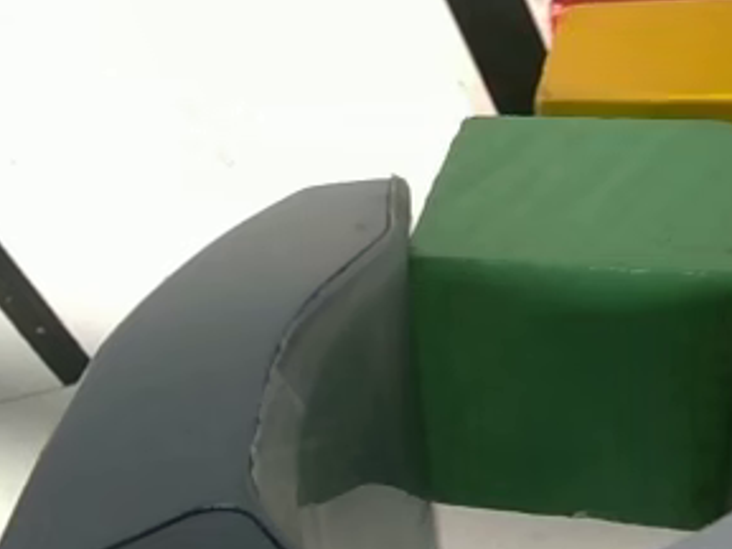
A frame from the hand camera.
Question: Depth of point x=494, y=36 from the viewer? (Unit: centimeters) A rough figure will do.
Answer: 24 centimeters from the camera.

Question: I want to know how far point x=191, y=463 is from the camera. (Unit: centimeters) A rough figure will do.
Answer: The camera is 8 centimeters from point x=191, y=463.

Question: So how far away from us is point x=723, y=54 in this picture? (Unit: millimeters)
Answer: Estimated at 156 millimeters.

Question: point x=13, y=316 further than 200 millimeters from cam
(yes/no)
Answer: Yes

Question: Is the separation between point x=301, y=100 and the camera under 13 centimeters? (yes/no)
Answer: No

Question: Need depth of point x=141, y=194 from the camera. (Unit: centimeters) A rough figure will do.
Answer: Somewhere near 29 centimeters.

